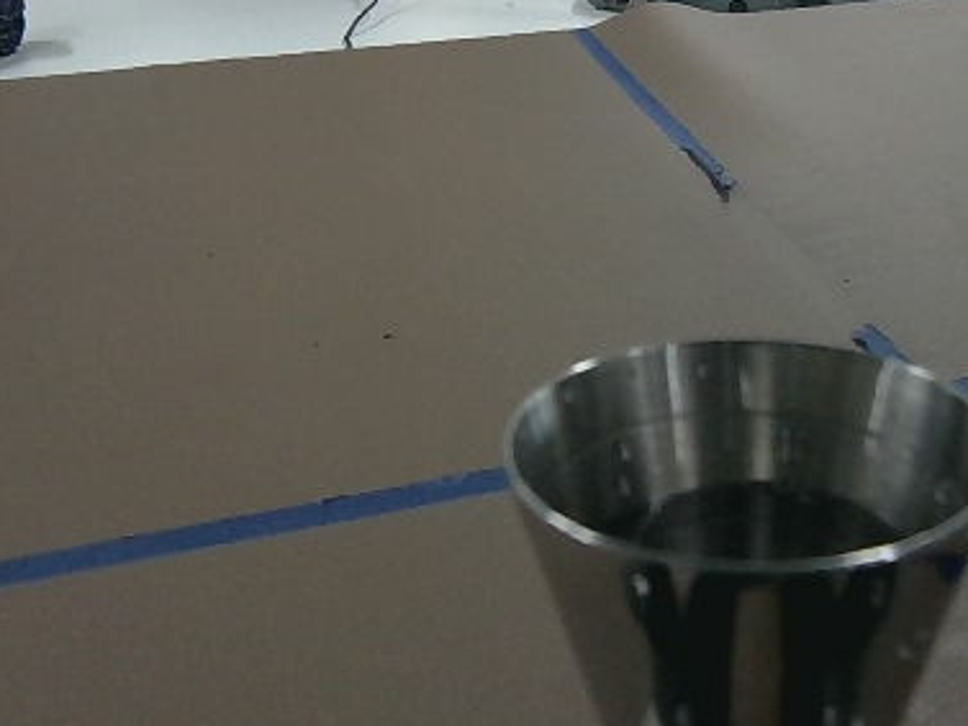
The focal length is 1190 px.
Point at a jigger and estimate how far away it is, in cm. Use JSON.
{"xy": [753, 516], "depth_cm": 14.4}
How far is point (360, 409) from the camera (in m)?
0.34
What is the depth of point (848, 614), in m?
0.12
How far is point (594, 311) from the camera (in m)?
0.39
